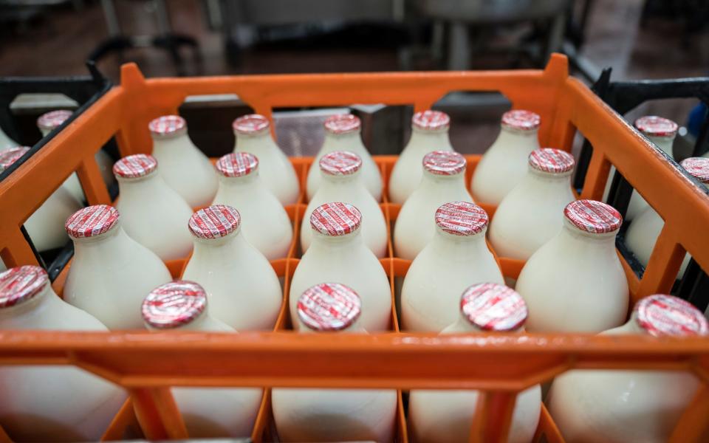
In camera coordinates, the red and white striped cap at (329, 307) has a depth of 367 mm.
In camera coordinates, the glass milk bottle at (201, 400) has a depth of 382 mm.
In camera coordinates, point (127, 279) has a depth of 468 mm.
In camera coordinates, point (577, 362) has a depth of 317 mm.
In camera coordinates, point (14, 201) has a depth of 451 mm.
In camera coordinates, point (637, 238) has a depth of 524 mm.
